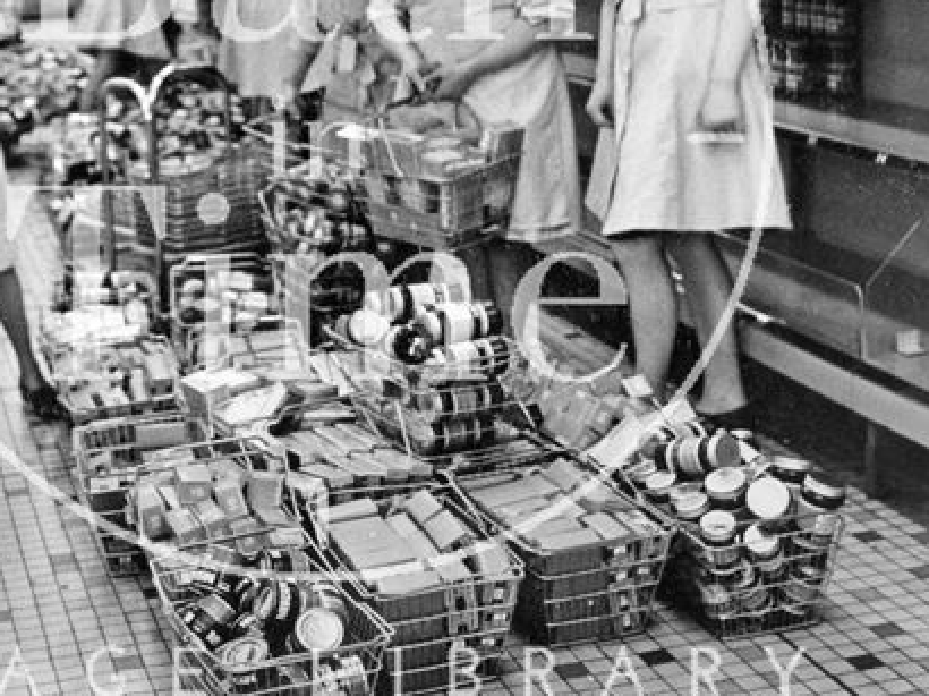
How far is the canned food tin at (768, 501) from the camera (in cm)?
381.8
